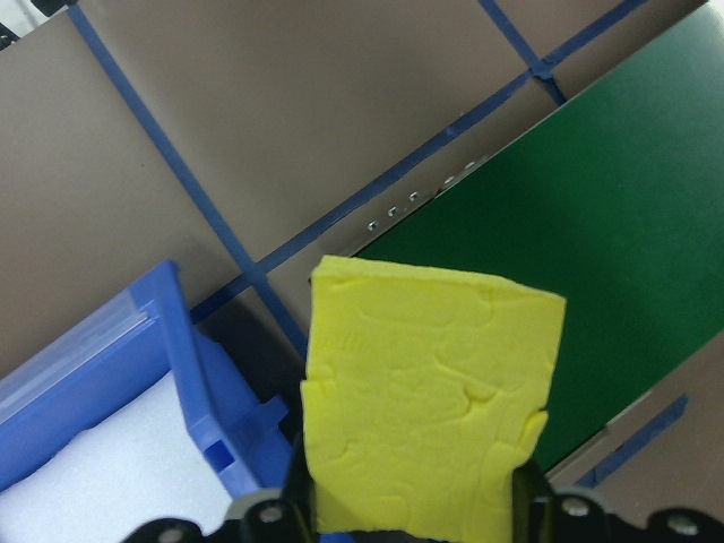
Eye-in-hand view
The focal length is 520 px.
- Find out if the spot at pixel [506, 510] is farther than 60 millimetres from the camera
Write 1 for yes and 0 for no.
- 1
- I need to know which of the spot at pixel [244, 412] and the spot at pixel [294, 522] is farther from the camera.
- The spot at pixel [244, 412] is further.
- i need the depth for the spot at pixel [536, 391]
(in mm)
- About 118 millimetres.
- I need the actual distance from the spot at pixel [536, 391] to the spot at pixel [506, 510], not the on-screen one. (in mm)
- 30 millimetres
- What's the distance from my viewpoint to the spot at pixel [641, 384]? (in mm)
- Roughly 269 millimetres from the viewpoint.
